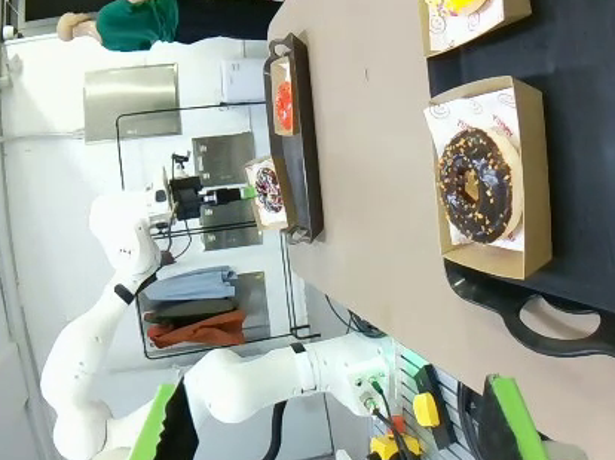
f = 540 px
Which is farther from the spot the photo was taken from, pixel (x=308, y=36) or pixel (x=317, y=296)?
pixel (x=317, y=296)

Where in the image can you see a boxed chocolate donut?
(x=477, y=183)

